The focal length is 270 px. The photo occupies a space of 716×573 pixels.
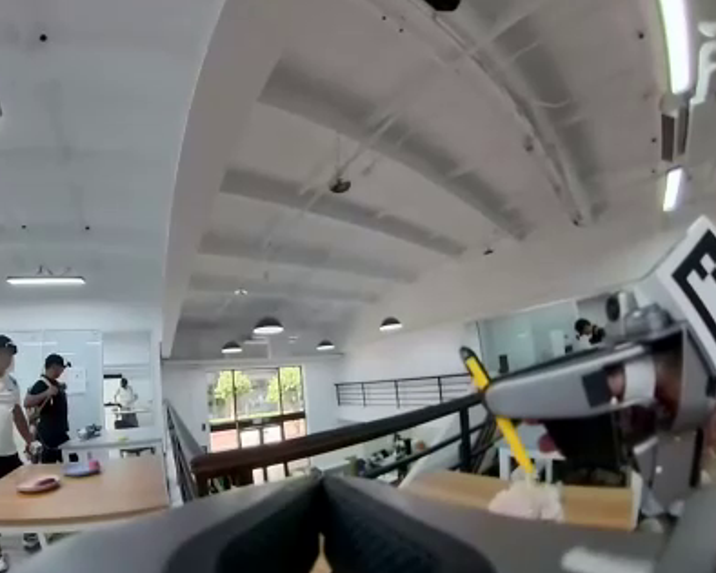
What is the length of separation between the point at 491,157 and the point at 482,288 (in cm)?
346.7

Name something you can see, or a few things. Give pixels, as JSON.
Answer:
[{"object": "flower", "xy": [526, 501]}]

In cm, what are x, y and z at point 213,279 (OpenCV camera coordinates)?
(-295.8, -23.3, 522.1)

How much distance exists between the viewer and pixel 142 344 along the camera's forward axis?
13.782ft

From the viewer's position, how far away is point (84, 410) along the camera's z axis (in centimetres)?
283.4

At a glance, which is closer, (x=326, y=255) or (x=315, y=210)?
(x=315, y=210)

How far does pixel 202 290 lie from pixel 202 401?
3045 mm

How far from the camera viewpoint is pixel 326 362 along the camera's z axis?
7303mm

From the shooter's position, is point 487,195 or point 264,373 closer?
point 487,195

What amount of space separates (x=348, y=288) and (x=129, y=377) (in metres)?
5.330

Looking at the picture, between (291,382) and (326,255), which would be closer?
(326,255)

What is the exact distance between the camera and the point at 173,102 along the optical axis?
6.445 feet

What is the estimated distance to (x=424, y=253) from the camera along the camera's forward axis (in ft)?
20.774

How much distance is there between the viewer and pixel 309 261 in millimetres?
5330

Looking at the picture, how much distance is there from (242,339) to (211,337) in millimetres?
806

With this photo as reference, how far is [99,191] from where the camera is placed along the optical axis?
2.488m

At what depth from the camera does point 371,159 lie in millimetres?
3251

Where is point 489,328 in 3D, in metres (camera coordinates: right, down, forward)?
(3.719, 1.071, 7.466)
